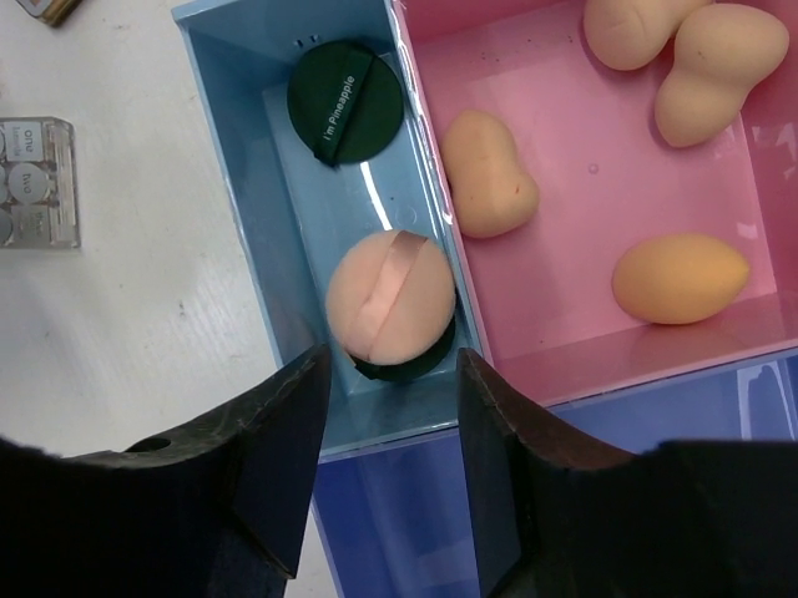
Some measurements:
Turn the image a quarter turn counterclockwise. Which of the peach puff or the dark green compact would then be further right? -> The peach puff
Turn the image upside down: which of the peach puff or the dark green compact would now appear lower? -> The dark green compact
